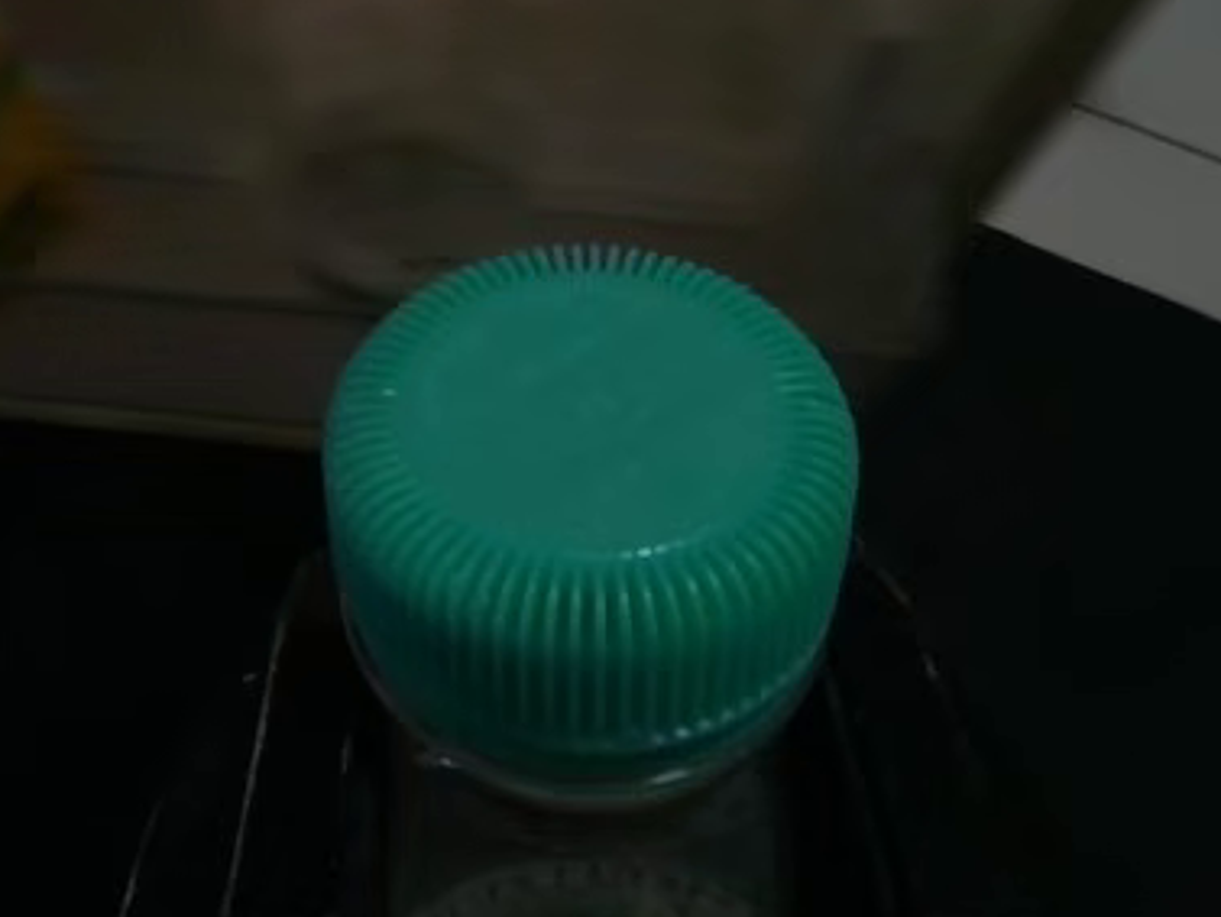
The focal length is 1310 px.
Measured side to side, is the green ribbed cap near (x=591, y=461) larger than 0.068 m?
No.

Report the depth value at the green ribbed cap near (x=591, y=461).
0.070 m.

